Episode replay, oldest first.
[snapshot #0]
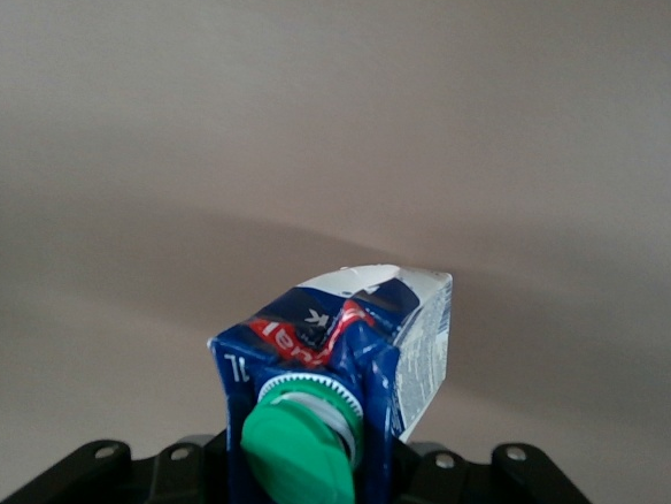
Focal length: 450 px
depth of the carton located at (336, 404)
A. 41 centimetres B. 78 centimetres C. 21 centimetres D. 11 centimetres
D.
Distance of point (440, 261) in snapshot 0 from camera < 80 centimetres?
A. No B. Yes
B.
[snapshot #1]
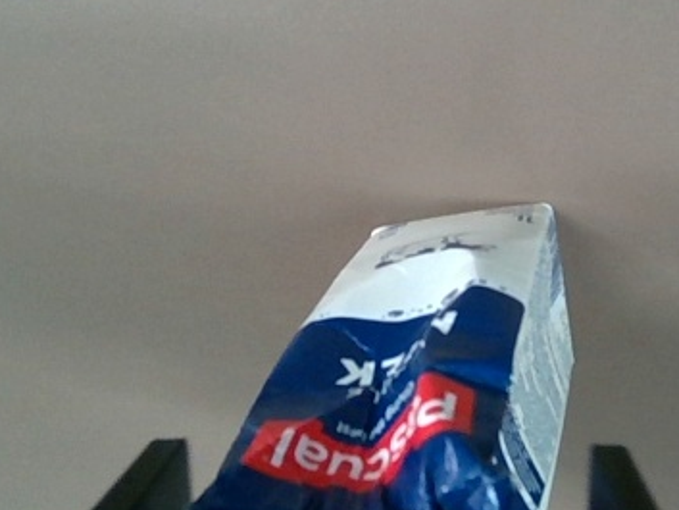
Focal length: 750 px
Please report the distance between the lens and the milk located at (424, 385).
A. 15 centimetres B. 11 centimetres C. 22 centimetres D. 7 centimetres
A.
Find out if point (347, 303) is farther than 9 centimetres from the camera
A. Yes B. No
A.
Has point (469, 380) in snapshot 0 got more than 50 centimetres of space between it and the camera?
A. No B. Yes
A.
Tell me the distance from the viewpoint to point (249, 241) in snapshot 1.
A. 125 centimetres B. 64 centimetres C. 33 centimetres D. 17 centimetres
C.
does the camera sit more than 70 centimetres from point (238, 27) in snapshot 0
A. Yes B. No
B.
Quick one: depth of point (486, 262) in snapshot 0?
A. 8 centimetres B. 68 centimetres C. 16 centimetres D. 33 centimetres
D.
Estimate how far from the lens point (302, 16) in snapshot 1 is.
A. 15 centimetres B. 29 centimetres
B.
